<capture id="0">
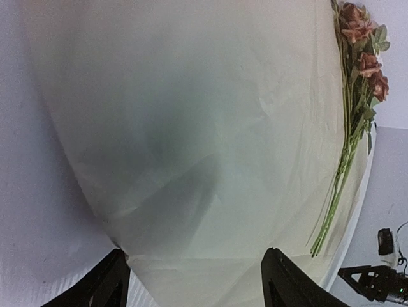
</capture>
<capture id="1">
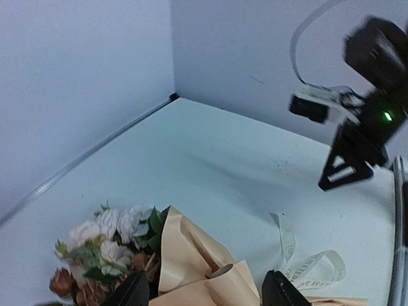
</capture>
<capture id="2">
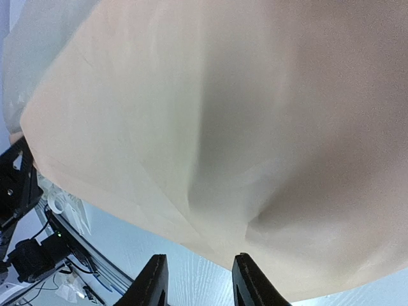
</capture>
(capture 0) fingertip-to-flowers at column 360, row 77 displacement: 0.267 meters to the right; 0.076 meters up; 0.241 meters forward
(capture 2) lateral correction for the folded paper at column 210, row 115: 0.004 meters to the right
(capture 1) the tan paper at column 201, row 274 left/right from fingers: 0.010 meters to the left
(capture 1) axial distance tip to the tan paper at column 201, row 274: 0.113 meters
